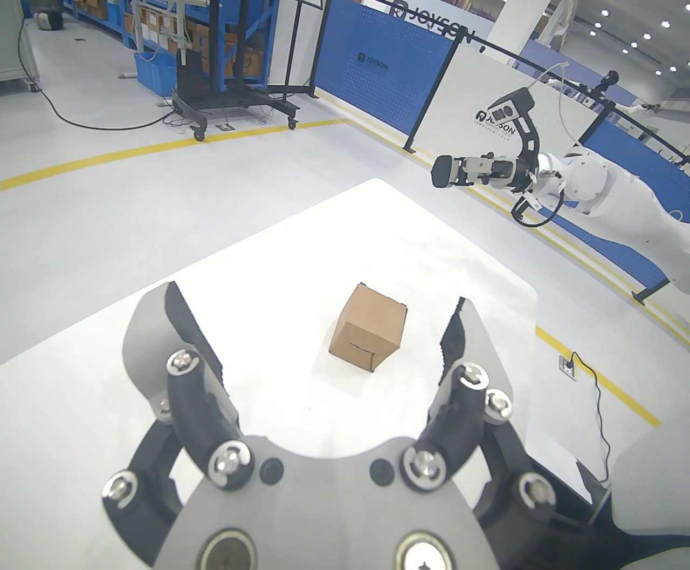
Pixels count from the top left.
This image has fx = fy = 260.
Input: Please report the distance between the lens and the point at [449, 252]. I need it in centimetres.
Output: About 69 cm
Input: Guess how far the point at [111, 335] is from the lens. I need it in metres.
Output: About 0.30 m
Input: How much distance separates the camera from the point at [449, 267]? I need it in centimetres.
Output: About 64 cm
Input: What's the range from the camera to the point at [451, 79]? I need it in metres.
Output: About 2.44 m
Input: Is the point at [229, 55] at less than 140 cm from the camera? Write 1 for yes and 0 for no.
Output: 0
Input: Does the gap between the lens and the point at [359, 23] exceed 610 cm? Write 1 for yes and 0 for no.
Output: 0
